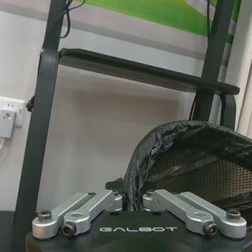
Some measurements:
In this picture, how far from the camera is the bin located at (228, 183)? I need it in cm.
29.6
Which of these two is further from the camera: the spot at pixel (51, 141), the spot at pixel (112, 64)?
spot at pixel (51, 141)
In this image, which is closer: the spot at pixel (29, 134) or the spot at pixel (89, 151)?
spot at pixel (29, 134)
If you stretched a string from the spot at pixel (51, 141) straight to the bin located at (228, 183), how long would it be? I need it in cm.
71.6
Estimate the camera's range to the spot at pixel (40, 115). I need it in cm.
63.2
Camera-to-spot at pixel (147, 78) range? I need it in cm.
77.6
